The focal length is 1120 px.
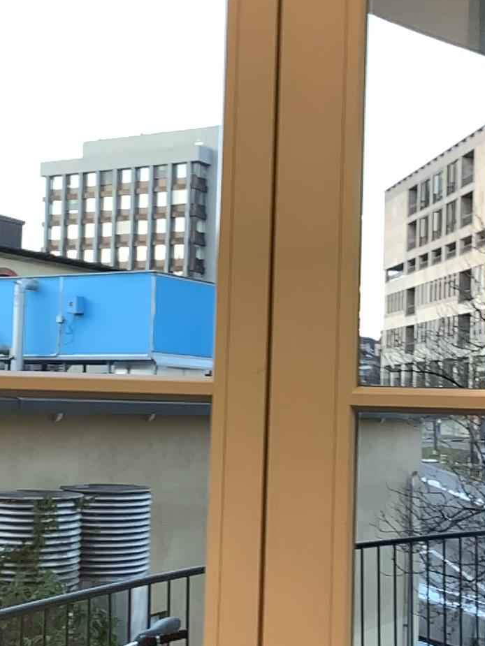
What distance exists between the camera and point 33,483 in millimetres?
2536

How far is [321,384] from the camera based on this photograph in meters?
1.31

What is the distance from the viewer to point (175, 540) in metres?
3.53

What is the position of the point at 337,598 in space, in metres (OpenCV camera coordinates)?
(0.11, 0.32, 1.30)

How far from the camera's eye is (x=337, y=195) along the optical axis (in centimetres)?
132

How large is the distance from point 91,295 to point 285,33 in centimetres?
161

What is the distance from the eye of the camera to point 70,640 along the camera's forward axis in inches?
109

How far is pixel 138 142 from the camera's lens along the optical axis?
3214 millimetres

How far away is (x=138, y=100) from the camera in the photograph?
3206 mm

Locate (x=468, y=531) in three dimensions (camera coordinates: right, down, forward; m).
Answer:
(0.55, 0.50, 2.70)

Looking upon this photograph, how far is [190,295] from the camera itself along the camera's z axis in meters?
3.49

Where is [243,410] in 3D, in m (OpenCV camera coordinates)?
(0.00, 0.10, 1.31)

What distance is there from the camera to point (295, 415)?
131cm

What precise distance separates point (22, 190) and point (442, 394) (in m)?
1.43
